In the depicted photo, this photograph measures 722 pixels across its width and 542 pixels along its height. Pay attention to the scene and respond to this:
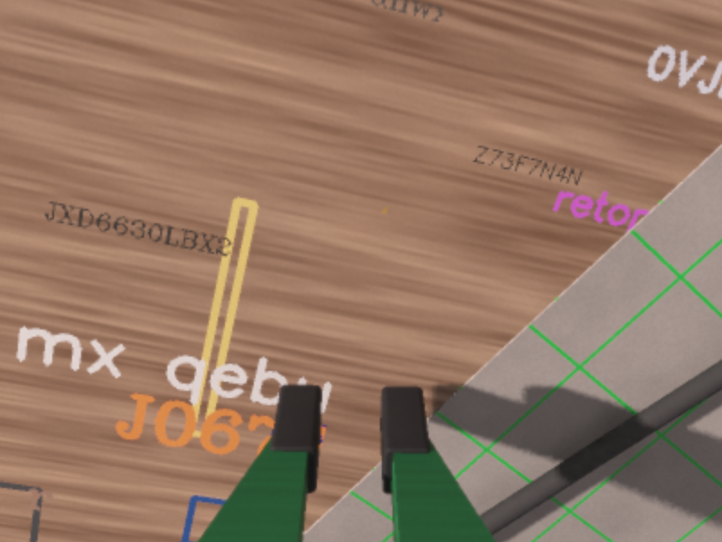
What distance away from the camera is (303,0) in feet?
0.492

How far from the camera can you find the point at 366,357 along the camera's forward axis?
0.188m

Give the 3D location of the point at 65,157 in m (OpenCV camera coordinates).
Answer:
(-0.066, -0.025, 0.162)

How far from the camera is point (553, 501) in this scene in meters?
0.211

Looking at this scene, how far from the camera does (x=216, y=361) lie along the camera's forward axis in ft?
0.612

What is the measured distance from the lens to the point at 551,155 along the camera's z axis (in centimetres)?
16.7

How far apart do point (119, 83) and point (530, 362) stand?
0.121m

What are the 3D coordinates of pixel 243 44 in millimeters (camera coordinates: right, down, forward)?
(-25, -48, 153)

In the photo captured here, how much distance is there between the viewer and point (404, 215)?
172mm

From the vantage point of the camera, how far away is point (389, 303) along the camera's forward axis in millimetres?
182

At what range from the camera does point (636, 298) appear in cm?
18.4

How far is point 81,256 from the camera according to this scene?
172 mm

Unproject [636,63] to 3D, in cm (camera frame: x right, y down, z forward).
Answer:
(6.1, -4.6, 15.9)
